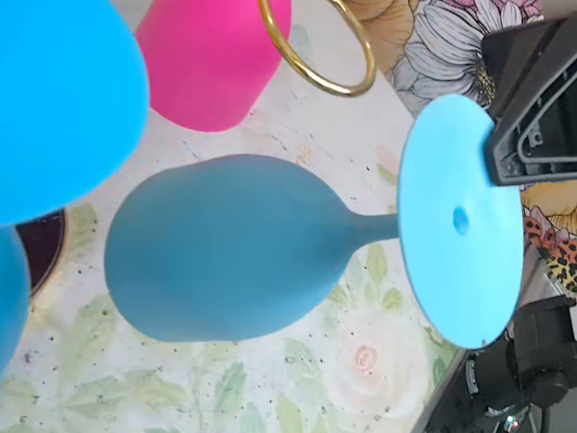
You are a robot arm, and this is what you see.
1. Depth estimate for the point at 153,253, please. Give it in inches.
9.4in.
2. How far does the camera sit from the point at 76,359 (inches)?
15.9in.
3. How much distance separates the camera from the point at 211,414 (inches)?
16.9in.
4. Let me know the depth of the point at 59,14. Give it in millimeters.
127mm.
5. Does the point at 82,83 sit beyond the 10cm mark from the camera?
Yes.
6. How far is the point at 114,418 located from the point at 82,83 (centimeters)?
32.2cm.
